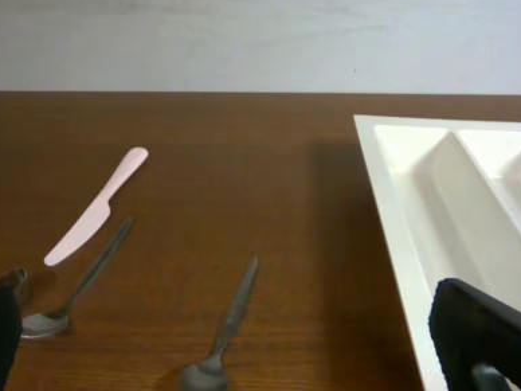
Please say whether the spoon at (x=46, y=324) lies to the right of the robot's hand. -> No.
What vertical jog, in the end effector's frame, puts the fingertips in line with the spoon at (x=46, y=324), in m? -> 0.152 m down.
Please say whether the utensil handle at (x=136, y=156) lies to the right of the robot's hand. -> No.
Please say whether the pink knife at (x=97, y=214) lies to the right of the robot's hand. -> No.
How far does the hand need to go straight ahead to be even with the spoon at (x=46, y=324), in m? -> 0.130 m.
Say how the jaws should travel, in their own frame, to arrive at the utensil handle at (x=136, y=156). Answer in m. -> 0.098 m to the left, 0.136 m down, 0.338 m forward.
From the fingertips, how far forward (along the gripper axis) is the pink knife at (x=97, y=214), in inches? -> 9.7 in.
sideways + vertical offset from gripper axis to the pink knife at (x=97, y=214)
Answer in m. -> 0.115 m to the left, 0.146 m down.
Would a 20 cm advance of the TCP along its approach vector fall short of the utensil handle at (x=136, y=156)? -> Yes.
